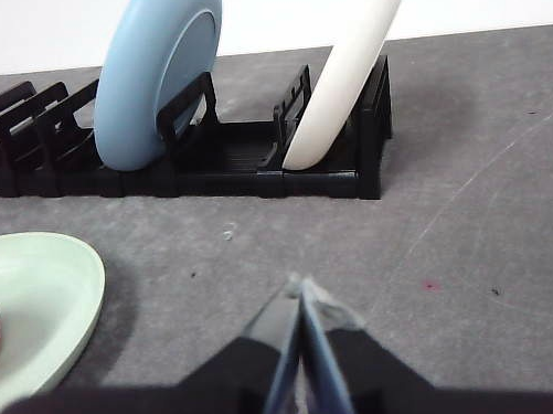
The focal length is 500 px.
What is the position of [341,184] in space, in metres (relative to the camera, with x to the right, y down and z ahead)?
(0.054, -0.018, 0.410)

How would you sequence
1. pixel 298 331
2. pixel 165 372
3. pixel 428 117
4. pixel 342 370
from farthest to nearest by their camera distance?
pixel 428 117, pixel 165 372, pixel 298 331, pixel 342 370

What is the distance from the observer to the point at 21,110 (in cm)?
50.8

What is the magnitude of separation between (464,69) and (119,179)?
0.42 metres

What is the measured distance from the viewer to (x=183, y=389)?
0.196 feet

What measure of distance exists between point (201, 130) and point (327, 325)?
438mm

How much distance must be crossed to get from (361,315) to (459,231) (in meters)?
0.10

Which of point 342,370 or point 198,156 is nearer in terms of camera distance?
point 342,370

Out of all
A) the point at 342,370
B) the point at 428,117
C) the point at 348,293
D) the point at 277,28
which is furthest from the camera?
the point at 277,28

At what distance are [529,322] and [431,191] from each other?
14.3 centimetres

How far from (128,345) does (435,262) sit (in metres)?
0.20

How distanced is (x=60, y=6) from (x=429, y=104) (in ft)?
2.17

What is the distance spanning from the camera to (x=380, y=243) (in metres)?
0.35

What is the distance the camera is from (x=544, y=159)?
40.0 centimetres

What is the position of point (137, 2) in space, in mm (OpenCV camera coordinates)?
(-97, -143, 352)

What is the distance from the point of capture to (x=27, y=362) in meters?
0.31

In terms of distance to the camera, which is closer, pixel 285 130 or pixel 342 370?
pixel 342 370

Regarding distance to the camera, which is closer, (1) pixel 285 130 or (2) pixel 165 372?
(2) pixel 165 372

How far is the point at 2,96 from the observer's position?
0.53 m

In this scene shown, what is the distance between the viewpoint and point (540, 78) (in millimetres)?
537

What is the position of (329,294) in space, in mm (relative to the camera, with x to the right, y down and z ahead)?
(34, 56, 320)

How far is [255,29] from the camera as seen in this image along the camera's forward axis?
796 millimetres

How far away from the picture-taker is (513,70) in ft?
1.88
